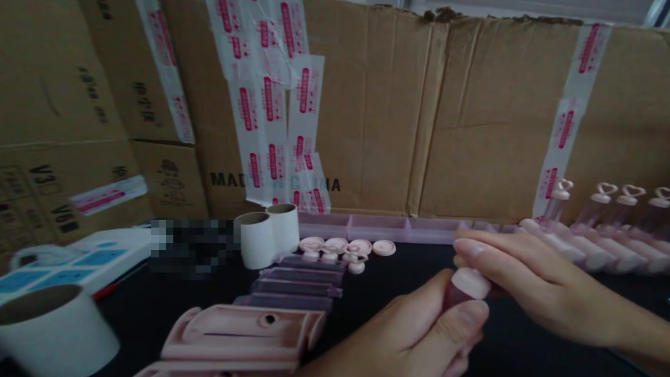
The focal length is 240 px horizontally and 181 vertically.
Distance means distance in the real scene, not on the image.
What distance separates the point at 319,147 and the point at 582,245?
51.2 centimetres

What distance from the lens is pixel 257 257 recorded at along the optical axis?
395 mm

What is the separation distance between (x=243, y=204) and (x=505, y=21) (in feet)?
1.926

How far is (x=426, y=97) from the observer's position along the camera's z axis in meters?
0.341

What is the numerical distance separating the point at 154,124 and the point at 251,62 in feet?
0.674

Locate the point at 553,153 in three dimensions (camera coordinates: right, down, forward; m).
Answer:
(0.388, -0.082, 0.336)

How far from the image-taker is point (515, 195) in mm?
386

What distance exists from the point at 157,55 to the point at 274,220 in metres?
0.349

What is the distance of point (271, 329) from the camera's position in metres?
0.293

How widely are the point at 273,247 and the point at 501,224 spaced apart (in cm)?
41.4

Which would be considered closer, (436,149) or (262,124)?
(436,149)

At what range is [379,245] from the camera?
41.4 cm

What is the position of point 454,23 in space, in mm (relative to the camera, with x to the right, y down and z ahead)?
(163, -310, 282)

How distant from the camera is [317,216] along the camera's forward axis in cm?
50.0

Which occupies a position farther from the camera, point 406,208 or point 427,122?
point 406,208

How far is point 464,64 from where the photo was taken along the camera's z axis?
0.305 meters

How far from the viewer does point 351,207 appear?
473 millimetres

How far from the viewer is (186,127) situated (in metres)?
0.443

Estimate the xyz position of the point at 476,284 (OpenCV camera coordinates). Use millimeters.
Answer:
(87, 80, 135)

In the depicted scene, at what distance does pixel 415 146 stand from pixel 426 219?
0.661 feet
